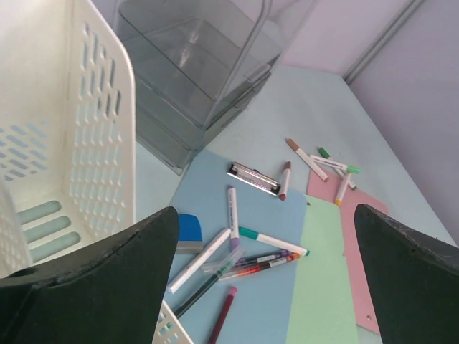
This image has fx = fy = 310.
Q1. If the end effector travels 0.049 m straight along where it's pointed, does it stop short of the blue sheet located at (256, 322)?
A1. No

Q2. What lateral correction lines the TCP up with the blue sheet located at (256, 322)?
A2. 0.013 m left

